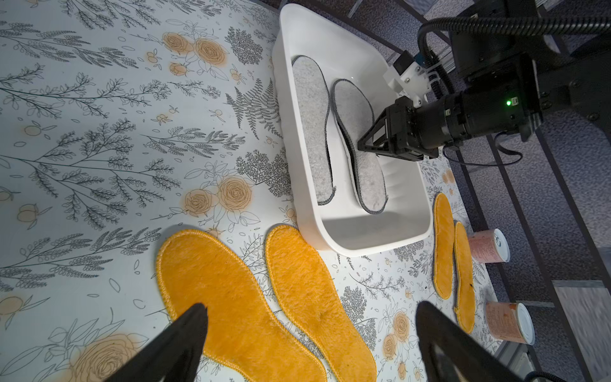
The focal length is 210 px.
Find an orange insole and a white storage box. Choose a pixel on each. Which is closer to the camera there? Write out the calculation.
Orange insole: at (302, 283), depth ≈ 27.5 cm
White storage box: at (338, 227), depth ≈ 33.2 cm
Depths: 27.5 < 33.2
Closer: orange insole
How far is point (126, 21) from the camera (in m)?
0.25
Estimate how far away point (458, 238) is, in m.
0.52
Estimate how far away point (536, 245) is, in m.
0.55
